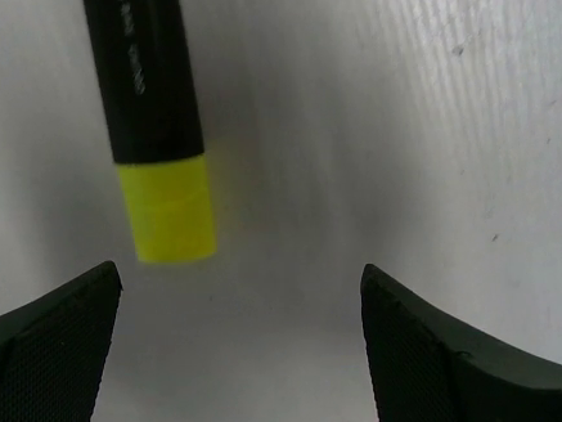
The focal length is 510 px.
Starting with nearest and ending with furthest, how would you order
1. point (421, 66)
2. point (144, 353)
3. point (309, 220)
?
point (421, 66)
point (309, 220)
point (144, 353)

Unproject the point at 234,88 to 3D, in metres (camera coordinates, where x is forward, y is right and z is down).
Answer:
(0.147, -0.014, -0.036)

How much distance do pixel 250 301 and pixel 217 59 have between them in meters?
0.081

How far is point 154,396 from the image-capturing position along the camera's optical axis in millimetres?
196

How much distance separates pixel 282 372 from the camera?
0.186m

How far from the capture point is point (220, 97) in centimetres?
14.9

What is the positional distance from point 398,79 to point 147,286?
10.8 centimetres

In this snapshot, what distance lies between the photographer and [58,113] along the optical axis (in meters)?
0.154

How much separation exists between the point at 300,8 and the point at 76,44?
2.60 inches

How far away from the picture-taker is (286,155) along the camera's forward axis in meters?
0.154

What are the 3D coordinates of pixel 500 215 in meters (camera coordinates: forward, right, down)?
(0.156, 0.067, 0.001)

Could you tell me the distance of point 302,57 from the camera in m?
0.143

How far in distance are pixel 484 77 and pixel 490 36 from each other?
0.42 inches

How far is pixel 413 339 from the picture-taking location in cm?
9.9

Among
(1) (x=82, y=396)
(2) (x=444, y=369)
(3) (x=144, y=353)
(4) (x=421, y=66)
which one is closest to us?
(2) (x=444, y=369)

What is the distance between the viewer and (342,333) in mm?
177

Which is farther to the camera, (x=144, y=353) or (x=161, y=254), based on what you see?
(x=144, y=353)

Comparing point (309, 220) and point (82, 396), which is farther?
point (309, 220)

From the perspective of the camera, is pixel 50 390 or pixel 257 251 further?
pixel 257 251

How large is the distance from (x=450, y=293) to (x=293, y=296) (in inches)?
2.04

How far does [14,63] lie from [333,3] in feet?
0.316

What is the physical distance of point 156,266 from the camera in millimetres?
173

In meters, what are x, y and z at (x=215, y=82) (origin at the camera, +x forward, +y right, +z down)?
(0.147, -0.019, -0.037)
